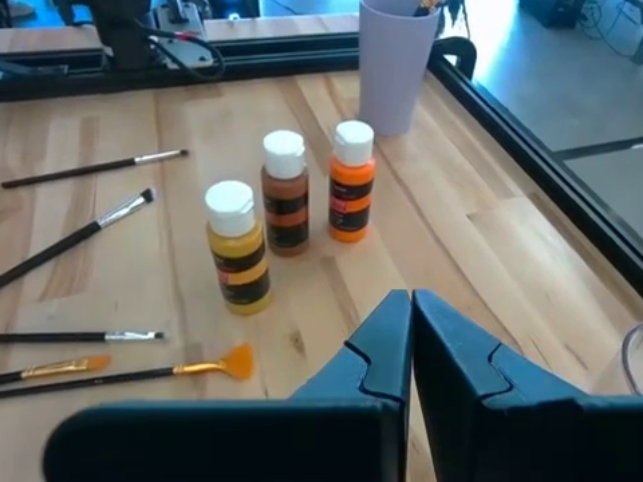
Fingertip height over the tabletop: 0.181 metres.
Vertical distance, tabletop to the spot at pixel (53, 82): 0.015 metres.
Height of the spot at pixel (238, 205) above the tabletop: 0.098 metres.
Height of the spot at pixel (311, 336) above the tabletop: 0.000 metres.
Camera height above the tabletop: 0.272 metres.
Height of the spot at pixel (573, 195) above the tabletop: 0.015 metres.
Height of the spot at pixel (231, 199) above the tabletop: 0.099 metres.
